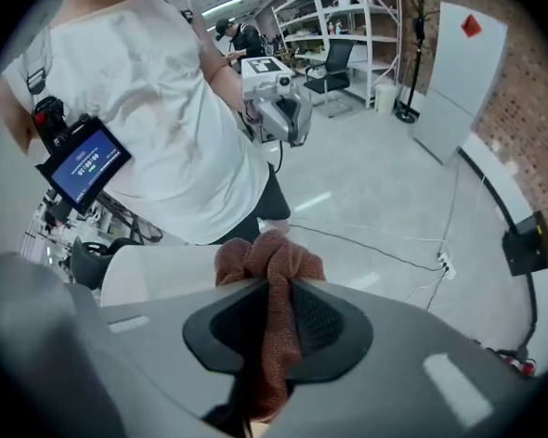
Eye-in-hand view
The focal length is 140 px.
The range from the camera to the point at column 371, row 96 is 129.8 centimetres.
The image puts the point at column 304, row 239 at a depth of 117.9 centimetres.
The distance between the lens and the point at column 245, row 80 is 17.2 centimetres.
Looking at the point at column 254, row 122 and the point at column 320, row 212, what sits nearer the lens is the point at column 254, row 122.
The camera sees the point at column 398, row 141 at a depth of 114.7 centimetres.
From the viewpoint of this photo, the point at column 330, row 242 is 110.0 centimetres away.
